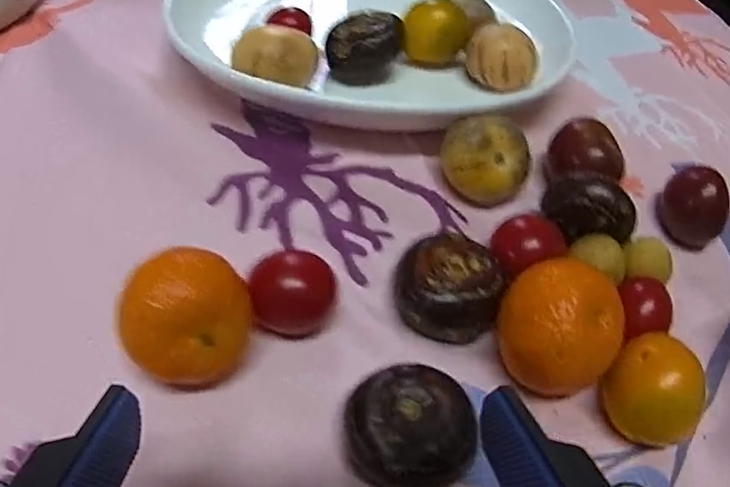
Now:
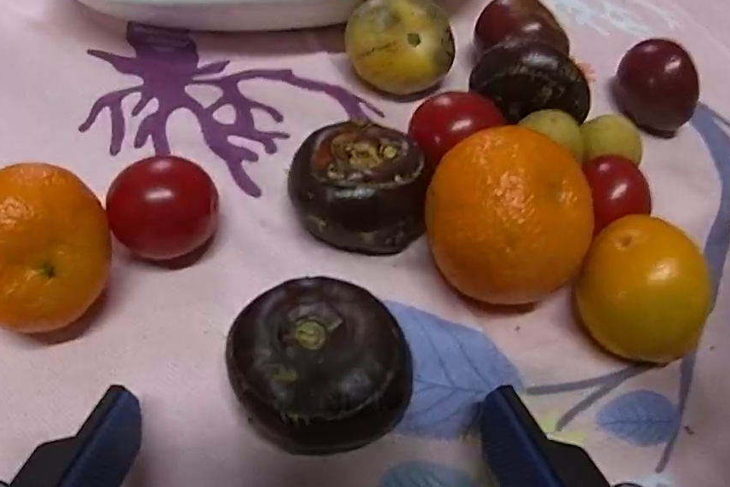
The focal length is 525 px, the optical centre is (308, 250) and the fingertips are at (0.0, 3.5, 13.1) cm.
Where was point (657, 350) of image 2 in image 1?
[658, 437]
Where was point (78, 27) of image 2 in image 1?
[197, 94]
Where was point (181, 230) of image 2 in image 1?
[308, 313]
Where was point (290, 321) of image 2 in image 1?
[396, 397]
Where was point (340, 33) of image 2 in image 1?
[436, 141]
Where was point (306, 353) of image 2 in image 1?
[407, 423]
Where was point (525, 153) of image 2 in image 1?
[579, 286]
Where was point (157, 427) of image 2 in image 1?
[281, 466]
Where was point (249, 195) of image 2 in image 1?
[357, 284]
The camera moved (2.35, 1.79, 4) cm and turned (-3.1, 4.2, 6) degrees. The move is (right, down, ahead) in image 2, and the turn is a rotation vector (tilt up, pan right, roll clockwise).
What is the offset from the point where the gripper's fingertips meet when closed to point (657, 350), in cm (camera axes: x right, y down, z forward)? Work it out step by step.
In image 1: (658, 437)
Lens distortion: too large to triangulate
Estimated depth ~ 11.3 cm
Right of the camera ~ 9.1 cm
Down from the camera ~ 2.6 cm
Offset = (right, down, depth) - fingertips = (9.1, 2.6, 11.3) - (0.0, 3.5, 13.1) = (9.1, -0.9, -1.8) cm
Is that point where the fingertips would close? no
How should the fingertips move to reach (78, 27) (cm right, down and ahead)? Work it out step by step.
In image 1: (197, 94)
Lens distortion: too large to triangulate
Estimated depth ~ 22.1 cm
Right of the camera ~ -11.1 cm
Down from the camera ~ -10.8 cm
Offset = (right, down, depth) - fingertips = (-11.1, -10.8, 22.1) - (0.0, 3.5, 13.1) = (-11.1, -14.3, 9.0) cm
Is that point where the fingertips would close? no
